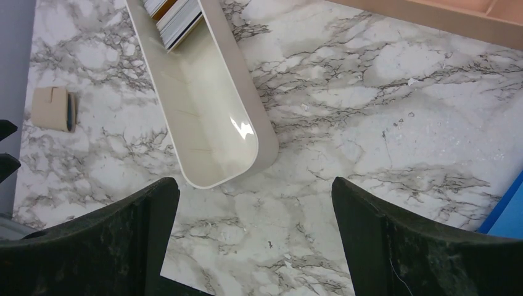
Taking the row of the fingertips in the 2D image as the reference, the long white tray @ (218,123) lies above it.
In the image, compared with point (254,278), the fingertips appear higher.
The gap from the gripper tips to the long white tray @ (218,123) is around 24.6 centimeters.
